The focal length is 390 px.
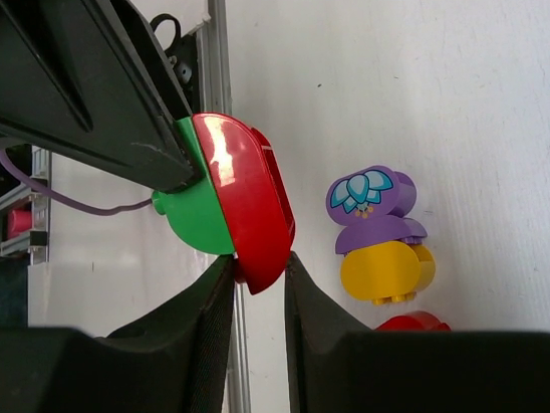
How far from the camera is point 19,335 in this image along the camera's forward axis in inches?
1.35

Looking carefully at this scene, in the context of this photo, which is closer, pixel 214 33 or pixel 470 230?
pixel 470 230

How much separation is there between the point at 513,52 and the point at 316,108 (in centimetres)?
16.3

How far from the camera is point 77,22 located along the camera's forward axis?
0.120 m

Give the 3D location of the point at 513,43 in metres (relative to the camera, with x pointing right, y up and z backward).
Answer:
(0.163, 0.111, -0.268)

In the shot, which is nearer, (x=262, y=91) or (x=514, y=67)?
(x=514, y=67)

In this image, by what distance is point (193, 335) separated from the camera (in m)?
0.079

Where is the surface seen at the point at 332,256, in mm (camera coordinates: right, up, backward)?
(51, -44, -346)

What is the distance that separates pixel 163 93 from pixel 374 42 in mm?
239

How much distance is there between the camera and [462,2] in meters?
0.293

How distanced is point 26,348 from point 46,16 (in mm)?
122

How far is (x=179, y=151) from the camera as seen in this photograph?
0.121 metres

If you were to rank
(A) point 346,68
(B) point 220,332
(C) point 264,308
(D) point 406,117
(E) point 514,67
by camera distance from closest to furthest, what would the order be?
(B) point 220,332
(E) point 514,67
(D) point 406,117
(A) point 346,68
(C) point 264,308

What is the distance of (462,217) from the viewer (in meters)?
0.279

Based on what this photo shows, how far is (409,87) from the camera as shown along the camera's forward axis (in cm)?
31.4

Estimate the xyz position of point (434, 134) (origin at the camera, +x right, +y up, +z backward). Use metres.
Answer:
(0.121, 0.055, -0.298)

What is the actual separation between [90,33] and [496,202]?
0.258 meters

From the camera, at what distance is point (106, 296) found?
1.971ft

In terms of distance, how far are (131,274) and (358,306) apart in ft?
1.174

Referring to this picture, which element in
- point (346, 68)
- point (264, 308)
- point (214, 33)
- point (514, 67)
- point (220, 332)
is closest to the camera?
point (220, 332)

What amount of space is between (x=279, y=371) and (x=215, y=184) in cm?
29.7

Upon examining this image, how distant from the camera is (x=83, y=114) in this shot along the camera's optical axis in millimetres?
122
